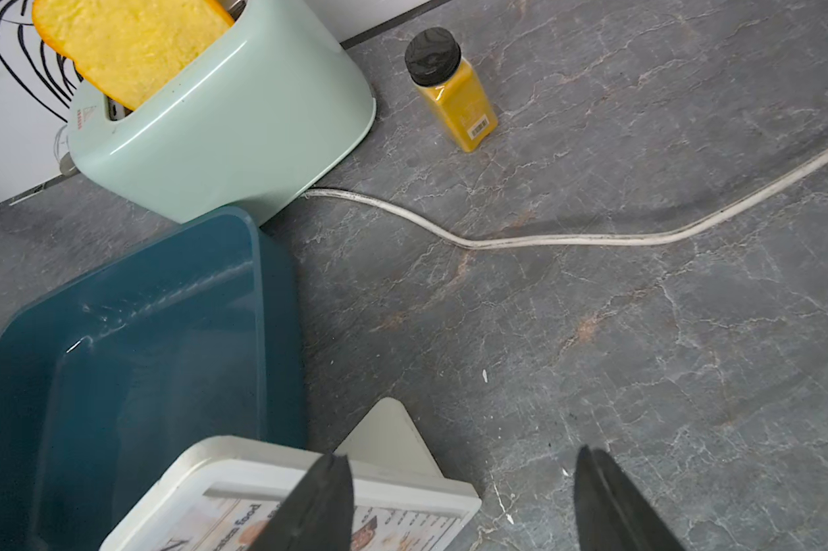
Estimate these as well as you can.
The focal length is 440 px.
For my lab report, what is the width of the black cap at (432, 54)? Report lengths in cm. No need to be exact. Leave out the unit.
4
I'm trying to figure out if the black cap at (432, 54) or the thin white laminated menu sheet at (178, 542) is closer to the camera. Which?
thin white laminated menu sheet
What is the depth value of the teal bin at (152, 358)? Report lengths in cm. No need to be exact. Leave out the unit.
47
